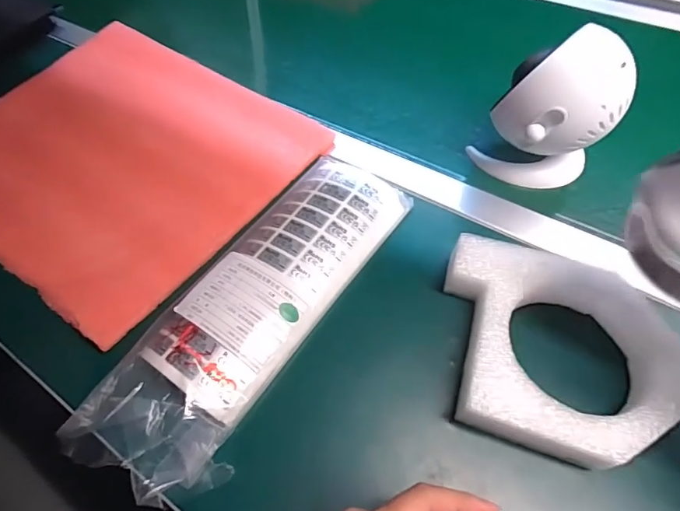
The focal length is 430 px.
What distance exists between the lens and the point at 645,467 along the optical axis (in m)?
0.333

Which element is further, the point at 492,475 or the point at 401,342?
the point at 401,342

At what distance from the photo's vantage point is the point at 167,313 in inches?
14.03

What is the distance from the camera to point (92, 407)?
328mm

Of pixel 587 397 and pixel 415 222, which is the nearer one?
pixel 587 397

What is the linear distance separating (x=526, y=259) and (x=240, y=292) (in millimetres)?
239

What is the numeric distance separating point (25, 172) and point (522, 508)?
1.666 feet

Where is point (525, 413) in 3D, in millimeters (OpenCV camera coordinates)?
(122, 106, 310)

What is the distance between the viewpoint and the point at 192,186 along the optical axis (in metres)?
0.437

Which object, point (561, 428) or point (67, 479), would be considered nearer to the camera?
point (561, 428)

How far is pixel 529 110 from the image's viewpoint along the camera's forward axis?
406mm

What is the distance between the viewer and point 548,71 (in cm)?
39.0

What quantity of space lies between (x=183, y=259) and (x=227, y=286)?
6.6 centimetres

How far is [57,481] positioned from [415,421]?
123.5 cm

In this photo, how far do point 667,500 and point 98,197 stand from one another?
1.675 feet

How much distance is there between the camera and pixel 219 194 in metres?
0.441

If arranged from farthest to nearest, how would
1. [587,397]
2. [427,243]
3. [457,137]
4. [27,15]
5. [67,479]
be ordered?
1. [67,479]
2. [27,15]
3. [457,137]
4. [427,243]
5. [587,397]

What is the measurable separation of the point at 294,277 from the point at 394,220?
0.402 feet

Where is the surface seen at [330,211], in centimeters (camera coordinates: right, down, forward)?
(-1.2, -4.3, 41.0)

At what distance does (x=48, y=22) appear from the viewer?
0.625 m

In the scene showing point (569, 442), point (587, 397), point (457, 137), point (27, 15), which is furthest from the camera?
point (27, 15)

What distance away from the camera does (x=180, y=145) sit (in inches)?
18.26

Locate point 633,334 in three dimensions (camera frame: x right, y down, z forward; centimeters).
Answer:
(21.5, 5.8, 35.0)
